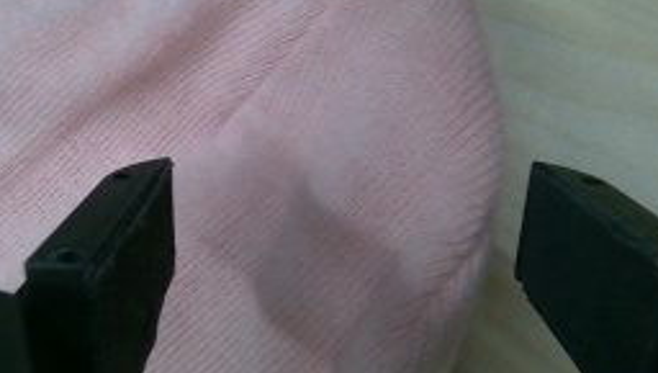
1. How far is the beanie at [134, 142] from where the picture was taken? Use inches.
Its depth is about 5.4 in.
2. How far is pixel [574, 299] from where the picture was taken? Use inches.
Its depth is about 3.3 in.
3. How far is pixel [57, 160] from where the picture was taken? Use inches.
Its depth is about 5.6 in.
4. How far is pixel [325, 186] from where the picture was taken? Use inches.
Its depth is about 4.7 in.
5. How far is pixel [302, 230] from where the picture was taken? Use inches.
Its depth is about 4.8 in.
